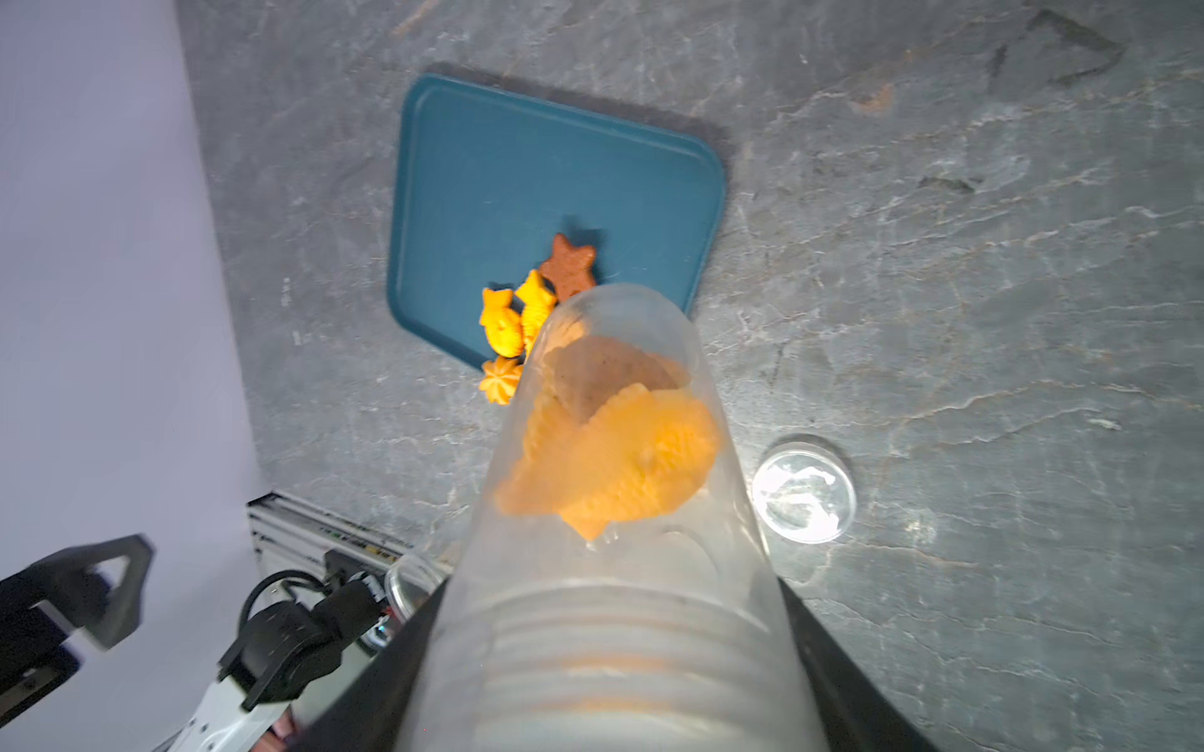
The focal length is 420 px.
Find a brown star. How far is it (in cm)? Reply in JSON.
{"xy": [566, 270], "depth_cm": 32.8}
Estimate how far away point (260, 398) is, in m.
0.621
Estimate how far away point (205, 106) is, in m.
0.546
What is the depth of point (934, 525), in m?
0.268
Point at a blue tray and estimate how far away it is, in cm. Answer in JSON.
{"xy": [516, 168], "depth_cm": 35.3}
